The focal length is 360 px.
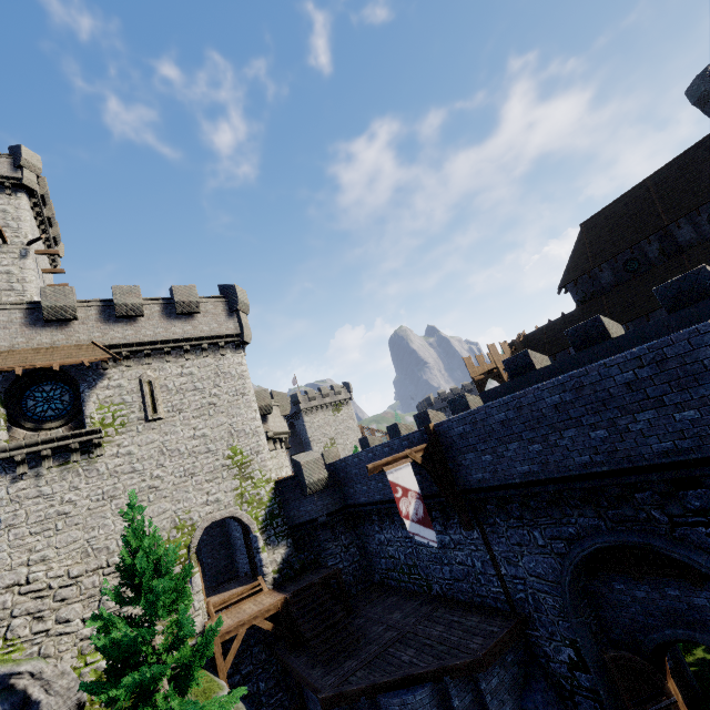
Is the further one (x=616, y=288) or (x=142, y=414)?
(x=616, y=288)

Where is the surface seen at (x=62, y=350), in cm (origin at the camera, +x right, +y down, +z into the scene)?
(-1449, -25, 1759)

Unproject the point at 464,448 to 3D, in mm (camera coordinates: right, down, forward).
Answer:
(3975, 3410, 12914)

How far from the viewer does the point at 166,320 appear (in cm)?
2084

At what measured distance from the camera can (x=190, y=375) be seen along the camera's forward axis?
20.6 meters

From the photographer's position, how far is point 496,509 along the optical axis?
1268 centimetres

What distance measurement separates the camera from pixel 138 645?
30.0 feet

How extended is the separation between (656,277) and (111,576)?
40227 mm

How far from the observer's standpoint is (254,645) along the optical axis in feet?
53.9

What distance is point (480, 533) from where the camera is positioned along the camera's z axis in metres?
13.4

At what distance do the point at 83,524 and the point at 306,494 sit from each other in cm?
1018

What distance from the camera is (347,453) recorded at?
59.0 meters

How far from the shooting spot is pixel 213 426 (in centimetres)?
2011

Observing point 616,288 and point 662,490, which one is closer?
point 662,490

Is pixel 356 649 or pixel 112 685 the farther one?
pixel 356 649

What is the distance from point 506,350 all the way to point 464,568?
23450 millimetres

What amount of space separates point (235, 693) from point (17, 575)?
10.5 m

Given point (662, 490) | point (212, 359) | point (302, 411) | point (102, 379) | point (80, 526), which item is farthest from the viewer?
point (302, 411)

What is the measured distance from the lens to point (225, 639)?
571 inches

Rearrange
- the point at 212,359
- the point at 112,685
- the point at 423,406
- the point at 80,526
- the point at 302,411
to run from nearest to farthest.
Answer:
the point at 112,685 < the point at 80,526 < the point at 212,359 < the point at 302,411 < the point at 423,406

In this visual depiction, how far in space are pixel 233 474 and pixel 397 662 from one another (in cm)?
1180

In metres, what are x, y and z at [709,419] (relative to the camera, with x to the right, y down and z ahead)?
(7.41, 1.36, 7.42)

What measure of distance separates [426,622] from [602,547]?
777 centimetres
